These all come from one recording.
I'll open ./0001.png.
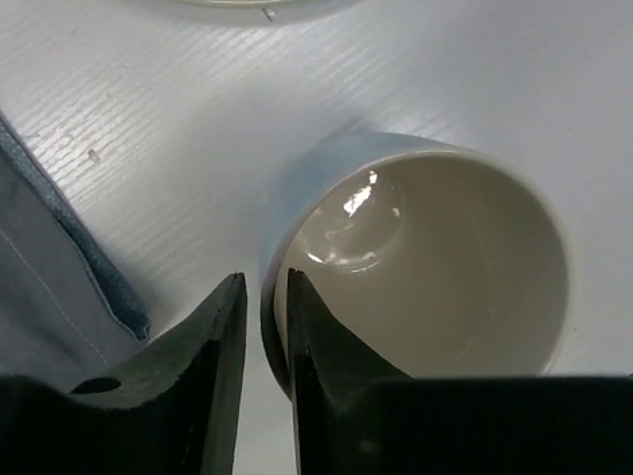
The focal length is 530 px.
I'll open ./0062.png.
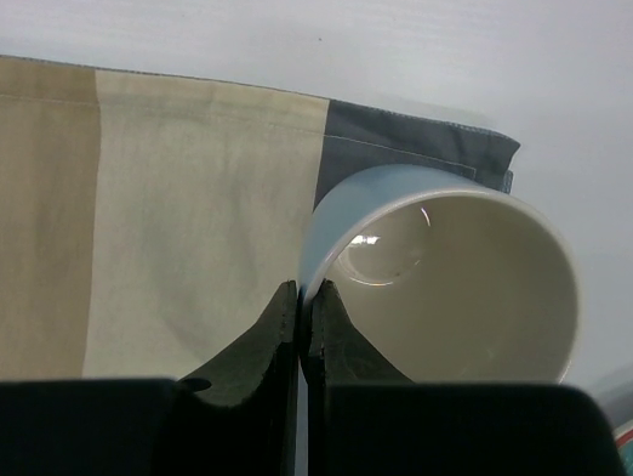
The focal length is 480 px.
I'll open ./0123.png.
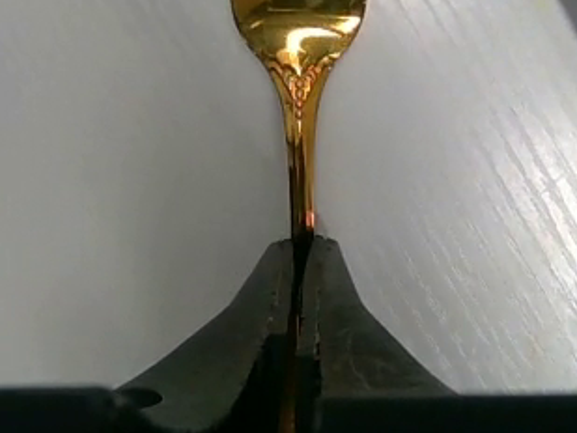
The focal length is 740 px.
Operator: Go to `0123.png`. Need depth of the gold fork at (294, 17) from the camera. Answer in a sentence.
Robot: The gold fork at (294, 17) lies at roughly 13.4cm from the camera.
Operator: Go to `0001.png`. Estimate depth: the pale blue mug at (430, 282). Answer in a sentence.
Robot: The pale blue mug at (430, 282) sits 19.5cm from the camera.
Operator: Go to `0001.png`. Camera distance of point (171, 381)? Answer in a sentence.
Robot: From where the picture was taken, point (171, 381) is about 7.6cm away.
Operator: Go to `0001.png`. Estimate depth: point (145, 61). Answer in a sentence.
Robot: Judging by eye, point (145, 61) is 20.3cm from the camera.
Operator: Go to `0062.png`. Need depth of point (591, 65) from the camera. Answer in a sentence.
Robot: Seen from the camera, point (591, 65) lies at a depth of 25.9cm.
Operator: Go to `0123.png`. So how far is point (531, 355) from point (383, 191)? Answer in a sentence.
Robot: Point (531, 355) and point (383, 191) are 4.6cm apart.
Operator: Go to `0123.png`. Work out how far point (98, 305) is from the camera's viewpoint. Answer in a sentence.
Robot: Judging by eye, point (98, 305) is 15.4cm from the camera.
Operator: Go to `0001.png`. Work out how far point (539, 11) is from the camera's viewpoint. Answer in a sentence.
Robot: From where the picture was taken, point (539, 11) is about 22.1cm away.
